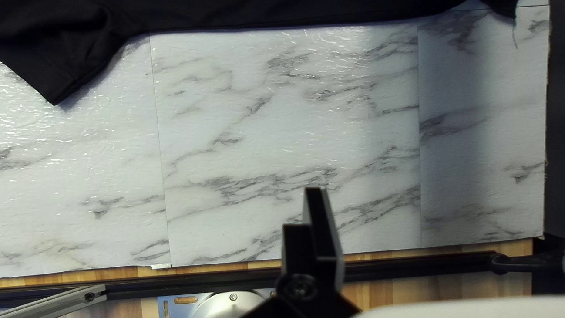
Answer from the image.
Q1. Tell me the distance from the camera to pixel (64, 309).
[A] 105.3 centimetres [B] 48.2 centimetres
A1. [B] 48.2 centimetres

Q2. Estimate depth: pixel (452, 228).
[A] 165.8 centimetres [B] 97.5 centimetres [C] 57.3 centimetres [D] 33.7 centimetres
A2. [C] 57.3 centimetres

Q3. Pixel (551, 178) — depth?
[A] 99.3 centimetres [B] 57.8 centimetres
A3. [B] 57.8 centimetres

Q4. Which of these two is further from the camera: pixel (326, 222), pixel (238, 229)?
[A] pixel (238, 229) [B] pixel (326, 222)
A4. [A] pixel (238, 229)

Q5. Report the depth value at pixel (285, 116).
[A] 53.9 centimetres [B] 26.7 centimetres
A5. [A] 53.9 centimetres

Q6. Report the point-to-point distance between pixel (326, 222) and pixel (551, 178).
[A] 260.9 centimetres [B] 156.1 centimetres [C] 55.9 centimetres [D] 93.4 centimetres
A6. [C] 55.9 centimetres

Q7. Tell me how far into the scene pixel (208, 295) sits, measured from the camera.
[A] 54.3 centimetres [B] 164.8 centimetres [C] 94.6 centimetres
A7. [A] 54.3 centimetres

Q8. Determine the distance from pixel (452, 228) to pixel (208, 295).
[A] 7.2 centimetres [B] 3.5 centimetres [C] 15.0 centimetres [D] 31.2 centimetres
A8. [D] 31.2 centimetres

